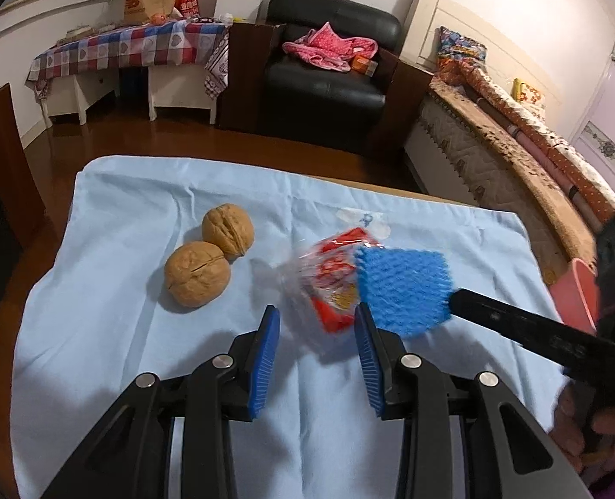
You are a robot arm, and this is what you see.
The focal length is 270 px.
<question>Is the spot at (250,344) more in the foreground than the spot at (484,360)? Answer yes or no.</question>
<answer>yes</answer>
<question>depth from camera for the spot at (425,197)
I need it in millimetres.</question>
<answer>262 millimetres</answer>
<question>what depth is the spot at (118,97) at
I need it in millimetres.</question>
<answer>1236 millimetres</answer>
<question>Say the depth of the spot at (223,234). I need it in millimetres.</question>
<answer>155 millimetres</answer>
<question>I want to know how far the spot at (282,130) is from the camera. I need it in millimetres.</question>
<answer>1156 millimetres</answer>
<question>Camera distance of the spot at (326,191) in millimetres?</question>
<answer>222 millimetres</answer>
